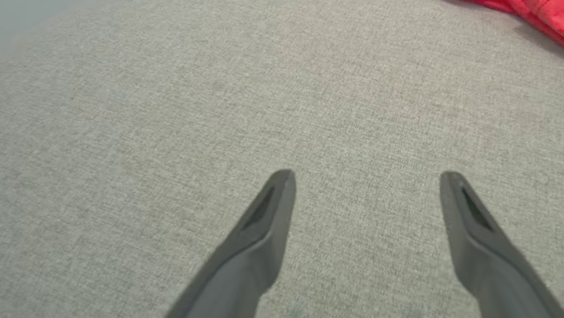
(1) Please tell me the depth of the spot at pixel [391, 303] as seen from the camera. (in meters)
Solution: 0.143 m, roughly.
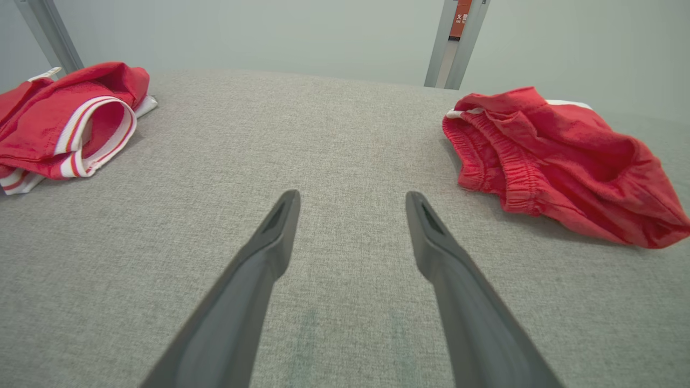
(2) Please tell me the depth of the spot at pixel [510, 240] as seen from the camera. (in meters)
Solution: 0.189 m, roughly.
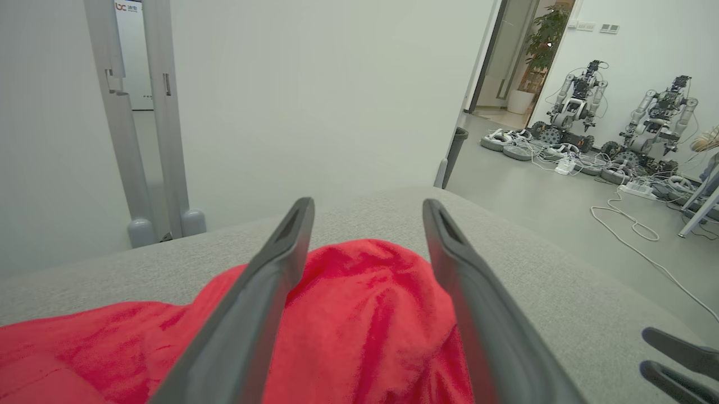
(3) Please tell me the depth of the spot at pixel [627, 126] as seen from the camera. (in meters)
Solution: 2.833 m, roughly.
